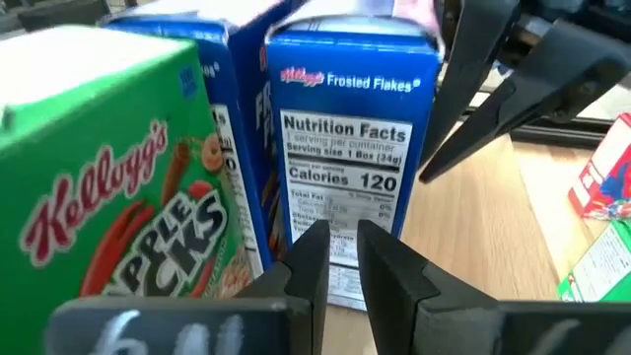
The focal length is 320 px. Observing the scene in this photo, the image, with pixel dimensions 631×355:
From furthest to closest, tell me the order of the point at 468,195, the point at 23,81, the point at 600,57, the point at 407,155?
the point at 468,195 > the point at 600,57 > the point at 407,155 > the point at 23,81

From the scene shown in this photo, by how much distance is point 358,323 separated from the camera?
5.71 inches

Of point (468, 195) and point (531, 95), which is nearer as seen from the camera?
point (531, 95)

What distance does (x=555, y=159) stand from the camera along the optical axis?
47.8cm

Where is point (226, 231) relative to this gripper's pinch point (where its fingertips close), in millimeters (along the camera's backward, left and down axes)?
(0, 42, -2)

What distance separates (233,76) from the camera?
0.279 feet

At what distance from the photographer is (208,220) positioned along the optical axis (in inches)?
3.82

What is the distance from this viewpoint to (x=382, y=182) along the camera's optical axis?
9.4 cm

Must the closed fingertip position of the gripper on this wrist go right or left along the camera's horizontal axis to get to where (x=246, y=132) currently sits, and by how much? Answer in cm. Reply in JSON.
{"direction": "left", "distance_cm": 3.2}

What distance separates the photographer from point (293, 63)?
0.248 ft

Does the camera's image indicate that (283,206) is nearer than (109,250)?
No

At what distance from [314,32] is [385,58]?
0.68 inches

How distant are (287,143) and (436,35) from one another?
0.154 feet

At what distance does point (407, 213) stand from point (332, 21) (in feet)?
0.480

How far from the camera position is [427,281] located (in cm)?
6.5

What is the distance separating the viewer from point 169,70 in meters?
0.070

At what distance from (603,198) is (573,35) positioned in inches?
13.88

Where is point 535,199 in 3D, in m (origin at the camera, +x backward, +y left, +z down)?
(-0.413, -0.284, 0.025)

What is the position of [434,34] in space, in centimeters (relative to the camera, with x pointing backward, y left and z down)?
(-7.0, -2.6, -3.2)

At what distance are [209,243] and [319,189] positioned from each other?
0.038 meters

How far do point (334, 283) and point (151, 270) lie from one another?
7.8 cm

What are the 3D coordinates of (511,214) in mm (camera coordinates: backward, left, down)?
(-195, -119, 21)

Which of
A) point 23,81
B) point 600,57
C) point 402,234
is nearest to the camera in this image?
point 23,81

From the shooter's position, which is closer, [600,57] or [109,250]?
[109,250]

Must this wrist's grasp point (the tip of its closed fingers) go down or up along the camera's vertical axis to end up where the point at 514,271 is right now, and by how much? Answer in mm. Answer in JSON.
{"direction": "down", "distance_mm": 28}

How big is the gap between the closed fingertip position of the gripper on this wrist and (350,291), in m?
0.039

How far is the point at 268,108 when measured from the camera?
108mm
